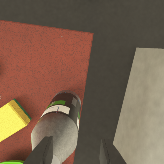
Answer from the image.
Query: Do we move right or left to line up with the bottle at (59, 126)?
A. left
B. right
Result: A. left
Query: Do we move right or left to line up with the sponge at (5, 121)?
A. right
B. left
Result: B. left
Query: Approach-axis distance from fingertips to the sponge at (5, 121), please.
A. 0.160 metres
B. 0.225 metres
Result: A. 0.160 metres
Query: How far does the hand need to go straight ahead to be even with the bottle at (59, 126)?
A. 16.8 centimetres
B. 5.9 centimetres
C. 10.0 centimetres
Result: B. 5.9 centimetres
